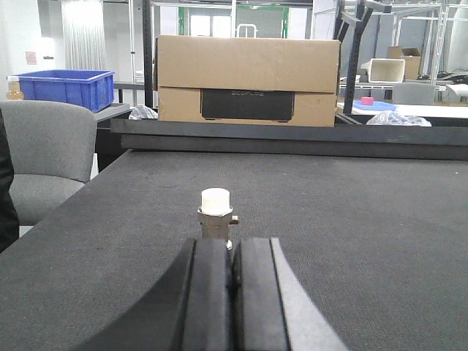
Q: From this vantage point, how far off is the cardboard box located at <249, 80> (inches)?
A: Estimated at 34.4 in.
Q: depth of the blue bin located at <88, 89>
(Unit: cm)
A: Close to 136.4 cm.
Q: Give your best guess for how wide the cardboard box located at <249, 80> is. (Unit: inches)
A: It measures about 8.1 in.
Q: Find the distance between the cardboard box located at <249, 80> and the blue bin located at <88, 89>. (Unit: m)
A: Roughly 0.757 m.
